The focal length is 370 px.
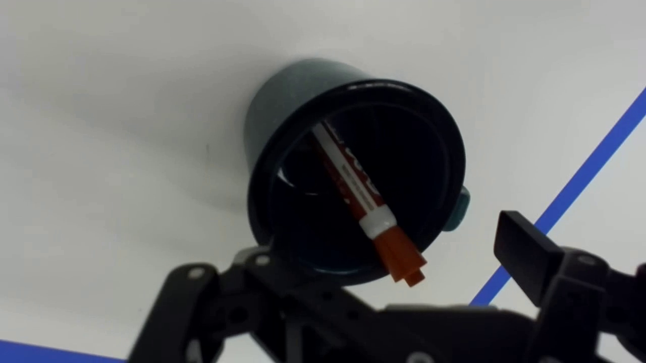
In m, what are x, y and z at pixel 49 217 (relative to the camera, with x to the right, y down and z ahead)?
(-0.169, 0.021, 0.227)

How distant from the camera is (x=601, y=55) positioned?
28.5cm

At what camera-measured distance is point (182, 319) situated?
0.089 metres

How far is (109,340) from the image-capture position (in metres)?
0.279

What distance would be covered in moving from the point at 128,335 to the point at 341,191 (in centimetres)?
21.2

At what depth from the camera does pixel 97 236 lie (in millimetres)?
240

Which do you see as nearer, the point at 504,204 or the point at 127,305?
the point at 127,305

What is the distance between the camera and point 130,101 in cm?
21.0

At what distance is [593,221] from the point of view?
0.373m

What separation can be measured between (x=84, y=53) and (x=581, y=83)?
343 mm

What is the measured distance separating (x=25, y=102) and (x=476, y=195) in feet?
1.037

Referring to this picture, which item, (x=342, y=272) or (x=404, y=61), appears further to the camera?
(x=404, y=61)

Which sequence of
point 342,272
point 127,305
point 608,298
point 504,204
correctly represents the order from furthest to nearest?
point 504,204, point 127,305, point 342,272, point 608,298

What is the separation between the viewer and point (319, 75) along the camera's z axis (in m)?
0.198

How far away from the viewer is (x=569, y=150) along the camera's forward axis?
322 millimetres

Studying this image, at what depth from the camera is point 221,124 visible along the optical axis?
22.8cm

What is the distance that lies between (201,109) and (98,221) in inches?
3.91

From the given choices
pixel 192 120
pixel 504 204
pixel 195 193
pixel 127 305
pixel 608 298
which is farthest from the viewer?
pixel 504 204

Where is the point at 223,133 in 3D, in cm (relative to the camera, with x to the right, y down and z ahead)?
(-6.4, -3.1, 23.1)

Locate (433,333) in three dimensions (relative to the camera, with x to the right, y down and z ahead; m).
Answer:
(0.025, 0.035, 0.087)

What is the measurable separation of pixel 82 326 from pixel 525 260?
0.955 feet

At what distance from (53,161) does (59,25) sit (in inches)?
2.99
